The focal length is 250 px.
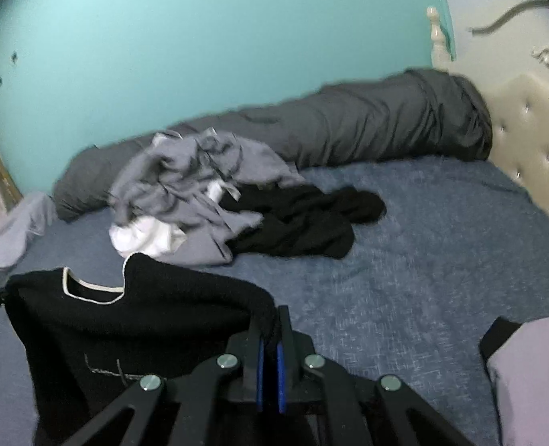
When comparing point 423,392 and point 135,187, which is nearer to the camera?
point 423,392

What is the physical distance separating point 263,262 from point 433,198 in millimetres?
426

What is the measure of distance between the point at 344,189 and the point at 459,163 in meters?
0.42

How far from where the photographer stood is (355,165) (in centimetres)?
68.8

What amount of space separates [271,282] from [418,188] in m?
0.43

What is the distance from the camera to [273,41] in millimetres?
757

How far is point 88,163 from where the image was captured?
818 millimetres

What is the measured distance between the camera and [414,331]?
281 mm

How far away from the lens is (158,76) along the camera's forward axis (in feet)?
2.75

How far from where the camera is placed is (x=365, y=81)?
2.462 ft

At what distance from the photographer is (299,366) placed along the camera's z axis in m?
0.07

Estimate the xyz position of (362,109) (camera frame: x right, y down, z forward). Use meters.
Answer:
(0.263, -0.347, 0.651)

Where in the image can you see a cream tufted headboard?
(538,135)

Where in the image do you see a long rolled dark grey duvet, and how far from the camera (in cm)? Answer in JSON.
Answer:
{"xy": [370, 123], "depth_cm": 63.2}

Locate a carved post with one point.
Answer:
[439,31]

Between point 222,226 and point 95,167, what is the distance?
0.75 m

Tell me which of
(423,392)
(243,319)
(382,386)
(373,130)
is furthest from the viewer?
(373,130)

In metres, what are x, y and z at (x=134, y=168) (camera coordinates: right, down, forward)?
(-0.418, -0.176, 0.645)

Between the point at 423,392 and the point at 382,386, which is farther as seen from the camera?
the point at 423,392

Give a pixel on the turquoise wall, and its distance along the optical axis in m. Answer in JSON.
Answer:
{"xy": [197, 47], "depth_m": 0.773}

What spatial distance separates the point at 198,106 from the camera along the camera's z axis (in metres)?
0.92
